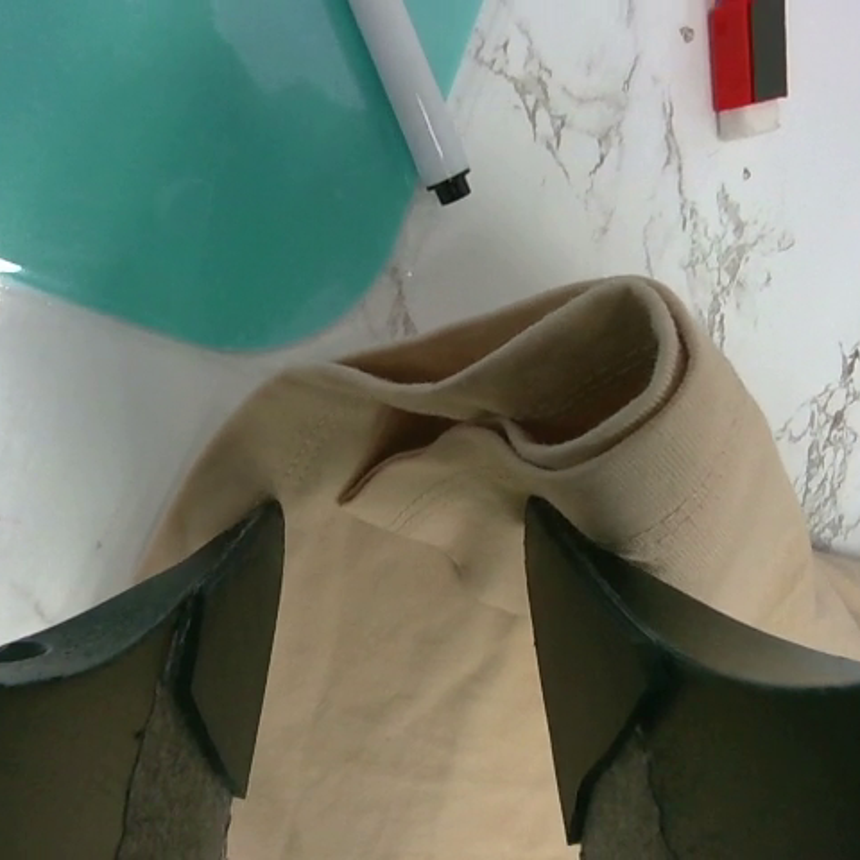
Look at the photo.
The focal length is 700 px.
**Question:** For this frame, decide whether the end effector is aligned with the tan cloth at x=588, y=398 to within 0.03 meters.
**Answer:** no

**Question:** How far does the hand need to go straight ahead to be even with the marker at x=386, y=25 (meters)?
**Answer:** 0.063 meters

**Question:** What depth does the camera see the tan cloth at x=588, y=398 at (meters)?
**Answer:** 0.128 meters

